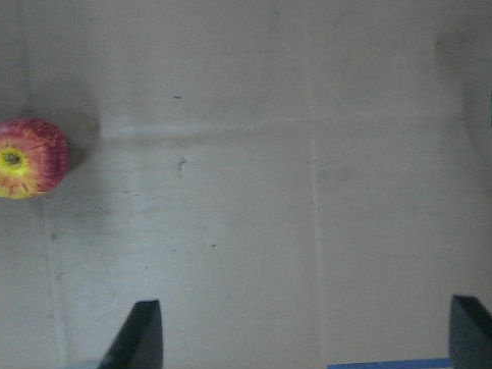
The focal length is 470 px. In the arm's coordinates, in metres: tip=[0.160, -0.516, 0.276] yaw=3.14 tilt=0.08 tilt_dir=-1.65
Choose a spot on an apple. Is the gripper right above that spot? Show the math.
Apple: pixel (19, 161)
Where the gripper would land: (282, 194)
Offset right in the image: about -0.210 m
Offset up in the image: about 0.040 m
Image right, in the arm's axes = (cos(yaw), sin(yaw)) = (cos(3.14), sin(3.14)) = (-1.000, 0.002)
Image up, in the arm's axes = (-sin(yaw), cos(yaw)) = (-0.002, -1.000)
Move = offset right * image right + offset up * image up = -0.210 * (-1.000, 0.002) + 0.040 * (-0.002, -1.000) = (0.210, -0.040) m
New position = tip + move = (0.160, -0.516) + (0.210, -0.040) = (0.370, -0.556) m
Distance to move = sqrt(0.210^2 + (-0.040)^2) = 0.214 m
Lined up (within 0.02 m)? 0.214 >= 0.02, so no
